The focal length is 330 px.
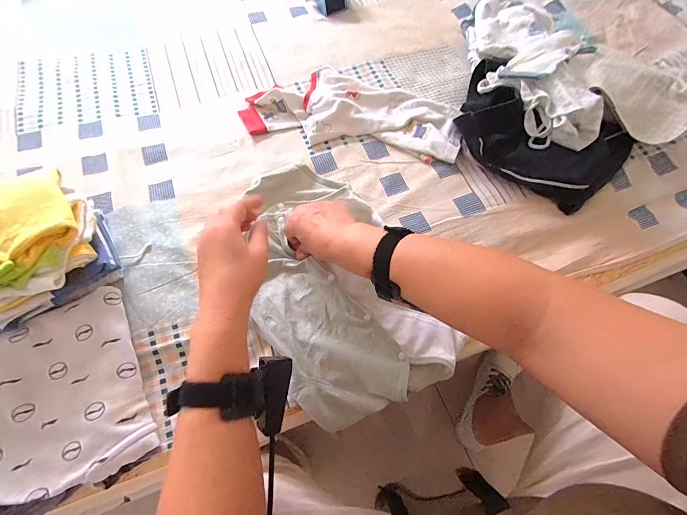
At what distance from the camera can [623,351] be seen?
0.200m

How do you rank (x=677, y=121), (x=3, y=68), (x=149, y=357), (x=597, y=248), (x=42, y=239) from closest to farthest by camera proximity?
(x=42, y=239), (x=149, y=357), (x=597, y=248), (x=677, y=121), (x=3, y=68)

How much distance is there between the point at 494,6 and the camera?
66.2cm

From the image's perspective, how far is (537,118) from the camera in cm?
50.1

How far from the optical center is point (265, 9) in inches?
27.00

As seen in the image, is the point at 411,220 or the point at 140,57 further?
the point at 140,57

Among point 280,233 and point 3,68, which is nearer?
point 280,233

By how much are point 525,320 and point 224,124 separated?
531mm

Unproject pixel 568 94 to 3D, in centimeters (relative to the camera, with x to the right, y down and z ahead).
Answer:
(32.1, -23.2, 46.7)

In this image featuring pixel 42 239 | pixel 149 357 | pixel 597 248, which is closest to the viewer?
pixel 42 239

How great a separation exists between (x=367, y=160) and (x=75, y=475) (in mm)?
522

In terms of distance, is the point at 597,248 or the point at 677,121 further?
the point at 677,121

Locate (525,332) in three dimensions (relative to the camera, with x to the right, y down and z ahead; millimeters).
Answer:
(130, 53, 234)

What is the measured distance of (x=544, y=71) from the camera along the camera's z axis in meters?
0.486

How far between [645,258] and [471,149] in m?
0.290

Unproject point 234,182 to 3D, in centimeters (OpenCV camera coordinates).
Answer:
(-16.8, -11.6, 50.6)

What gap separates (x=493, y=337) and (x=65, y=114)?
2.306 ft

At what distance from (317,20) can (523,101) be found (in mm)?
459

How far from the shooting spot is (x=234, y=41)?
0.638m

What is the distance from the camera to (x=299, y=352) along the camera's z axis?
1.330ft

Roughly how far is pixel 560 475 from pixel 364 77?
70.1 cm

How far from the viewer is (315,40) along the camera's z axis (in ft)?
2.139

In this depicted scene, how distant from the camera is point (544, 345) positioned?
0.226m
